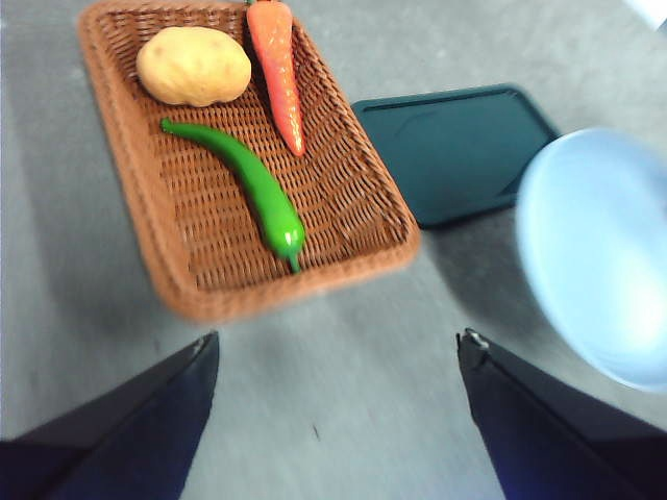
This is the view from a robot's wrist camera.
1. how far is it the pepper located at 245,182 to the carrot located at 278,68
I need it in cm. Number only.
11.9
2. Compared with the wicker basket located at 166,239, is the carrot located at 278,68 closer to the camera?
no
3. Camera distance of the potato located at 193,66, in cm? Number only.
38.3
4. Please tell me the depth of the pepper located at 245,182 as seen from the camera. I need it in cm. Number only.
37.3
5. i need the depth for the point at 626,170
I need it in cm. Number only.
40.8
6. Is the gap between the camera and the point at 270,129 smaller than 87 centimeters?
yes
